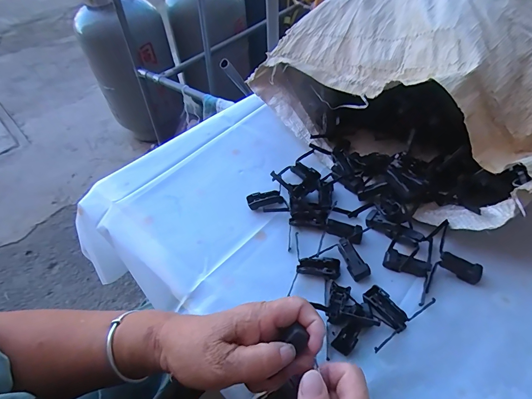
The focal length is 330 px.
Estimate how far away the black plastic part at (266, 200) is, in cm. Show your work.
Opposite edges: (247, 205), (283, 197)
Physical span ≈ 4.8 cm
Span in pixels = √((283 - 247)² + (205 - 197)²) = 37 px
Depth = focal length × physical span / span in pixels = 330 × 4.8 / 37 = 42.8 cm
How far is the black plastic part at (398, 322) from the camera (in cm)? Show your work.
Opposite edges: (375, 352), (435, 299)
Physical span ≈ 8.3 cm
Span in pixels = √((435 - 375)² + (352 - 299)²) = 80 px
Depth = focal length × physical span / span in pixels = 330 × 8.3 / 80 = 34.2 cm
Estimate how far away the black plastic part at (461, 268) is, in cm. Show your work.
Opposite edges: (440, 257), (482, 274)
Physical span ≈ 4.9 cm
Span in pixels = √((482 - 440)² + (274 - 257)²) = 45 px
Depth = focal length × physical span / span in pixels = 330 × 4.9 / 45 = 35.9 cm
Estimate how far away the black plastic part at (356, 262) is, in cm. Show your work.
Opposite edges: (339, 240), (364, 278)
Physical span ≈ 5.2 cm
Span in pixels = √((364 - 339)² + (278 - 240)²) = 45 px
Depth = focal length × physical span / span in pixels = 330 × 5.2 / 45 = 38.1 cm
